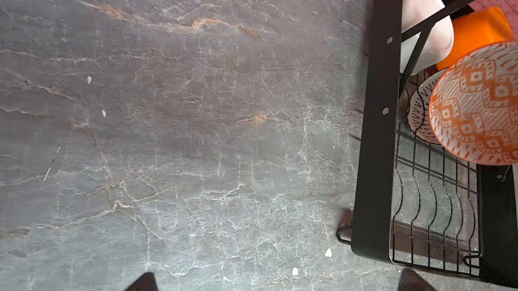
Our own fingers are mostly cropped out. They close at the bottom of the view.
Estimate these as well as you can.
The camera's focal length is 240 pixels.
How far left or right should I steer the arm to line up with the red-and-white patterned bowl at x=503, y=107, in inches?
Right by 10.2 in
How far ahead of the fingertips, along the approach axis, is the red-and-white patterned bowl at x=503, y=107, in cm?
20.0 cm
